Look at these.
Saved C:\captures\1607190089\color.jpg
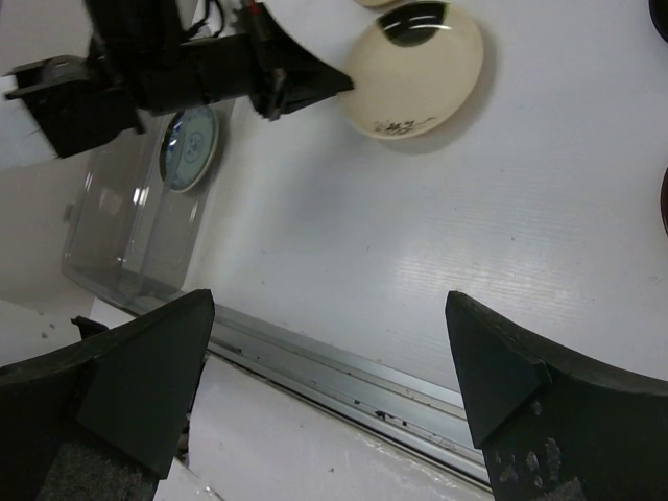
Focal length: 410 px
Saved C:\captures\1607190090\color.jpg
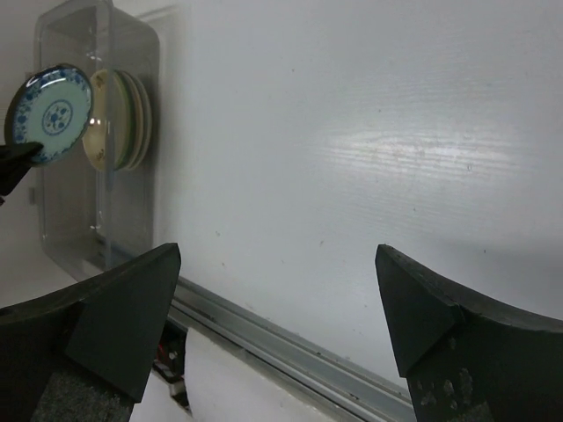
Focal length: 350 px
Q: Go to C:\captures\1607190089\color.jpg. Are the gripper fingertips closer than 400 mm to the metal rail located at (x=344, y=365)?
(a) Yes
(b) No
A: (a) Yes
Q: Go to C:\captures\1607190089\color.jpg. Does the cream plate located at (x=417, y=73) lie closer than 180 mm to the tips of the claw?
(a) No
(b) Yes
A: (a) No
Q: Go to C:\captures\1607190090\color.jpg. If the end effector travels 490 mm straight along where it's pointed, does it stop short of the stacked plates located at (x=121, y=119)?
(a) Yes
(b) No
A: (b) No
